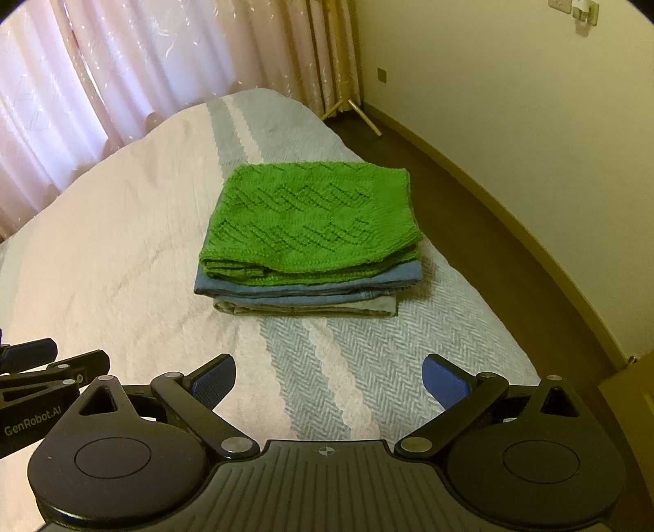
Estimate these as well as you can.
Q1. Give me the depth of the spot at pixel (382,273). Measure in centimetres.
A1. Seen from the camera, the spot at pixel (382,273) lies at a depth of 37.3 centimetres.

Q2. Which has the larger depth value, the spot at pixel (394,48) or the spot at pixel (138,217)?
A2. Looking at the spot at pixel (394,48) and the spot at pixel (138,217), the one further back is the spot at pixel (394,48).

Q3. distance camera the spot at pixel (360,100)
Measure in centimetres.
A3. The z-distance from the camera to the spot at pixel (360,100) is 138.6 centimetres.

